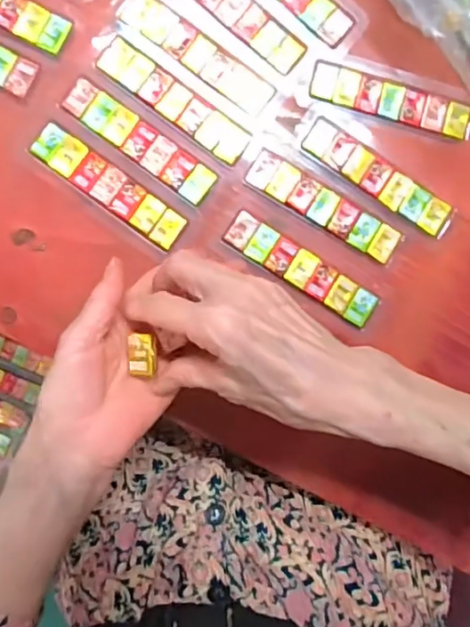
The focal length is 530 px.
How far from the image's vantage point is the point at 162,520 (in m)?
0.41

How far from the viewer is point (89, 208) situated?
1.223ft

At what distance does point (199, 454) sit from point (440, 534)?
19.3cm

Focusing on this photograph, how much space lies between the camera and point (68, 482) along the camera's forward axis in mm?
297

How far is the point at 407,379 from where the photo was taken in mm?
296

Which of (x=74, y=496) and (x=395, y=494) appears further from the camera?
(x=395, y=494)

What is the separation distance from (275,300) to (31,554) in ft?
0.64

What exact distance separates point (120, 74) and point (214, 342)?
22.1cm

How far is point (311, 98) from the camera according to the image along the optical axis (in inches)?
14.98

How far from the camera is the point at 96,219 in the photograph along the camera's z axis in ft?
1.22

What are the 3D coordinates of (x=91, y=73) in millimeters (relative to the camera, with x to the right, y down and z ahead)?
(-102, -171, 368)

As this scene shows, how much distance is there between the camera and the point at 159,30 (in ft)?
1.21

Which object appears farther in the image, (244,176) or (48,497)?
(244,176)

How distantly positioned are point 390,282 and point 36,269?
0.26m

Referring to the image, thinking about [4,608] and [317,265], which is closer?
[4,608]

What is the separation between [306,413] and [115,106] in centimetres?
24.9

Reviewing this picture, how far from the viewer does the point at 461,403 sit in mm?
300

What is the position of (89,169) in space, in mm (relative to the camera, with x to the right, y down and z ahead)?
(-102, -102, 369)

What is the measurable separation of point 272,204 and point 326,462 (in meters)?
0.19

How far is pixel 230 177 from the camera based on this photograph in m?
0.38

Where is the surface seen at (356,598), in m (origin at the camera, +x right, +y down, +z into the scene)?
(0.084, 0.196, 0.384)

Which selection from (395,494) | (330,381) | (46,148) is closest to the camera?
(330,381)

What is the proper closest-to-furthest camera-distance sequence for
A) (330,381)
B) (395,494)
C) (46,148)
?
(330,381) → (46,148) → (395,494)
